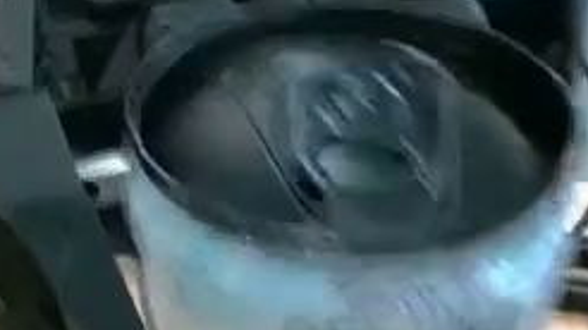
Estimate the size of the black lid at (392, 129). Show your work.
True size ~ 5.4 cm
Edges: (132, 129), (570, 129)
Apparent size = 570 - 132 = 438 px
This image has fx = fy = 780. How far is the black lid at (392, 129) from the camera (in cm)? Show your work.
Distance from the camera = focal length * true size / apparent size = 780 * 5.4 / 438 = 9.6 cm
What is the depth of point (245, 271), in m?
0.085
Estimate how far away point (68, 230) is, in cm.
13.9
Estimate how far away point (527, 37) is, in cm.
19.2
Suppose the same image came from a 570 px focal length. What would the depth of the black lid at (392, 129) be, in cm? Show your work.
Distance from the camera = focal length * true size / apparent size = 570 * 5.4 / 438 = 7.0 cm
